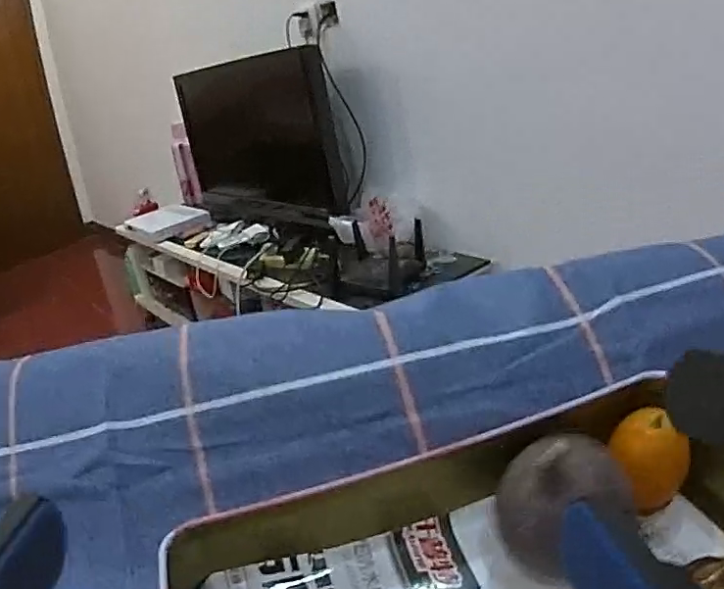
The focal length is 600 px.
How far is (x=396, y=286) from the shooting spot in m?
1.230

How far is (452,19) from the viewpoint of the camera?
47.93 inches

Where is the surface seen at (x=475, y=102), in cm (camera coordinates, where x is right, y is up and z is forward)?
(25.4, 42.3, 126.2)

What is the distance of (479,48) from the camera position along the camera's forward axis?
119.7cm

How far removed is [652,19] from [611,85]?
0.158 metres

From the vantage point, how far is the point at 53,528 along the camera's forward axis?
9.3cm

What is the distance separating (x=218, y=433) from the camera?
0.239 m

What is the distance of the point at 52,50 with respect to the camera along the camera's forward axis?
359.3 cm

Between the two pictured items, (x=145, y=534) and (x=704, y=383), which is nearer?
(x=704, y=383)

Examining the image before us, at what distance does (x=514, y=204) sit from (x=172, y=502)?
116.7 centimetres

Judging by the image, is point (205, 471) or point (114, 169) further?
point (114, 169)

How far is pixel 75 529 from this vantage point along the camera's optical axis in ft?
0.713

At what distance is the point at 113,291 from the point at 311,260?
1985mm

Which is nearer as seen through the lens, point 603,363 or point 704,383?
point 704,383

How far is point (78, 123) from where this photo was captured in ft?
11.785

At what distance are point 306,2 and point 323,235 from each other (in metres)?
0.676

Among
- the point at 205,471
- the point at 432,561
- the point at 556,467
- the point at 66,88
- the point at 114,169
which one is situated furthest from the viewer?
the point at 66,88

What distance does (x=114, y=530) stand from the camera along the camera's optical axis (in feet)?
0.716

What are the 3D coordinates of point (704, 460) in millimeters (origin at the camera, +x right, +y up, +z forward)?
(137, -63, 203)

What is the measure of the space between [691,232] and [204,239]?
55.11 inches

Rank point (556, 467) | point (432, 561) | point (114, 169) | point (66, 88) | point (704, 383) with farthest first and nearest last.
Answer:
1. point (66, 88)
2. point (114, 169)
3. point (432, 561)
4. point (556, 467)
5. point (704, 383)

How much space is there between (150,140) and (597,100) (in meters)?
2.261

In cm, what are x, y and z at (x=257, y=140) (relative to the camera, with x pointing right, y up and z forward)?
(-29.6, 44.5, 167.4)
